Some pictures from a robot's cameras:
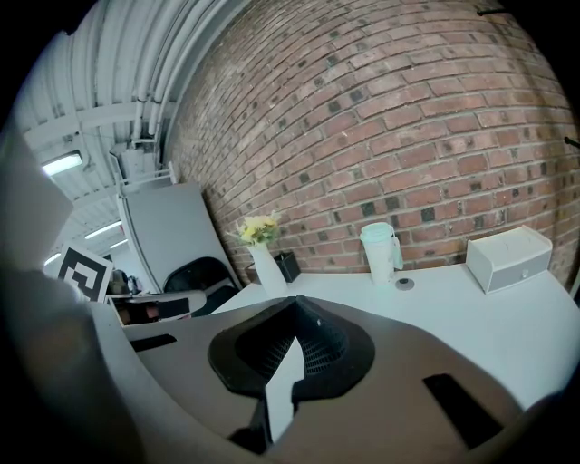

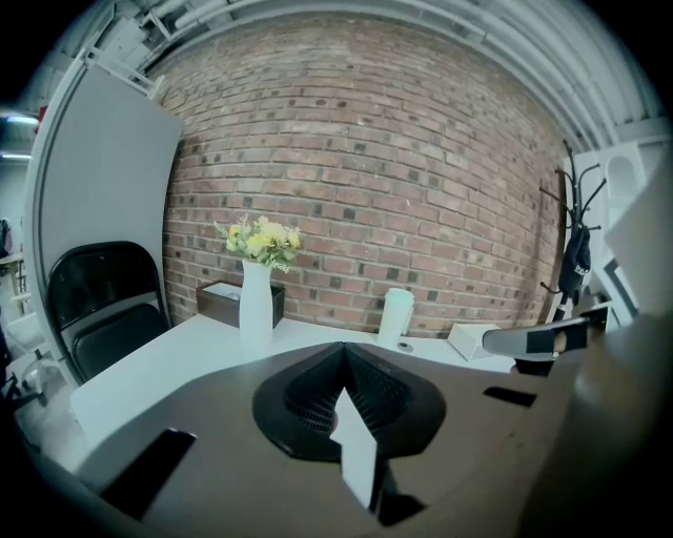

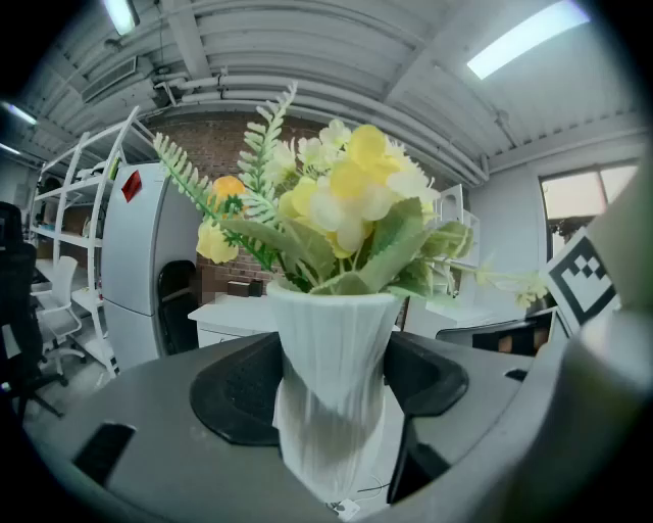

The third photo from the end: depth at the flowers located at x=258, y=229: 481mm
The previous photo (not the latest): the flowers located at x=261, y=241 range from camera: 338mm
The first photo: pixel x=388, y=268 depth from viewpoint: 334mm
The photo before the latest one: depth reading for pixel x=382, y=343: 477mm
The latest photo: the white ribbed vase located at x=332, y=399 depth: 61mm
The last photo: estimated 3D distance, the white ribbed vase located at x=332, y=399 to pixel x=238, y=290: 1243mm
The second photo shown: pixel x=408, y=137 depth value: 438mm
